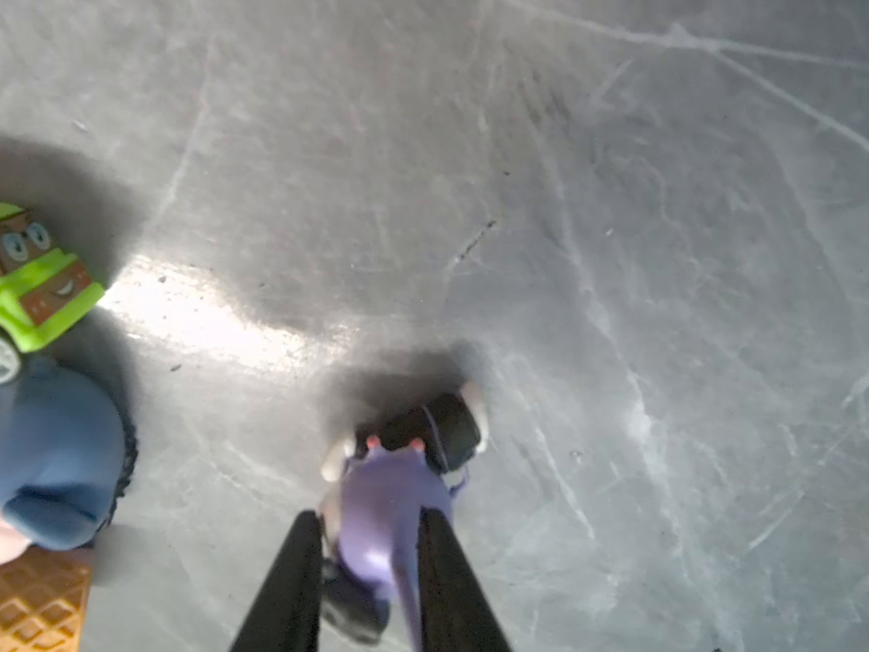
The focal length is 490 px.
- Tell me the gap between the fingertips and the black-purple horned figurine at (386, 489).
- 17 mm, roughly.
